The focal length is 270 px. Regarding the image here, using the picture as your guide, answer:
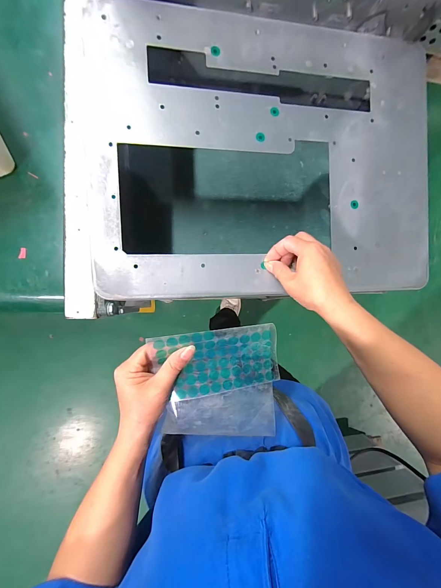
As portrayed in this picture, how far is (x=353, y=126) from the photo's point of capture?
37.3 cm

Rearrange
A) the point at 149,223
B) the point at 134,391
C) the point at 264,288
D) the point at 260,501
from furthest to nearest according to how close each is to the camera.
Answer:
the point at 149,223, the point at 264,288, the point at 134,391, the point at 260,501

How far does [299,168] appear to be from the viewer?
0.500 meters

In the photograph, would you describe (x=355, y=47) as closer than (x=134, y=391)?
No

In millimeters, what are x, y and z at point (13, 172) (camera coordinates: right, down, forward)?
(-315, -183, 437)

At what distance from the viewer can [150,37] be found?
339 millimetres

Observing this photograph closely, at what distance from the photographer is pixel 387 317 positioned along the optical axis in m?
1.284

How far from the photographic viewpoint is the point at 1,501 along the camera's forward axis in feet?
3.762

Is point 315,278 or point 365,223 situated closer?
point 315,278

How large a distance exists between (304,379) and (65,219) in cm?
125.1

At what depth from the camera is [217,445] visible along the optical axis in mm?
338

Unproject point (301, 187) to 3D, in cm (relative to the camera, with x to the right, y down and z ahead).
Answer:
(15.0, -19.4, 49.9)

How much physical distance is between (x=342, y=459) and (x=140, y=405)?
0.968 ft

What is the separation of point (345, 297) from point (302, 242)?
0.075 m

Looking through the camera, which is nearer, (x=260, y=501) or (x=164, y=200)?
(x=260, y=501)

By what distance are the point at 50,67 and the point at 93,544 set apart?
0.640m

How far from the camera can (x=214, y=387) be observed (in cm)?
28.9

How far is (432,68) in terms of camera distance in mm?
1275

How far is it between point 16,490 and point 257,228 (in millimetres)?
1551

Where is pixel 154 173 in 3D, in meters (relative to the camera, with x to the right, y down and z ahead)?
(-0.108, -0.198, 0.463)

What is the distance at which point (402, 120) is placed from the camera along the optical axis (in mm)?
380

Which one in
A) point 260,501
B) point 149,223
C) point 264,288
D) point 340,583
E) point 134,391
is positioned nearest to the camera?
point 340,583

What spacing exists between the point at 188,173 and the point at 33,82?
263 mm
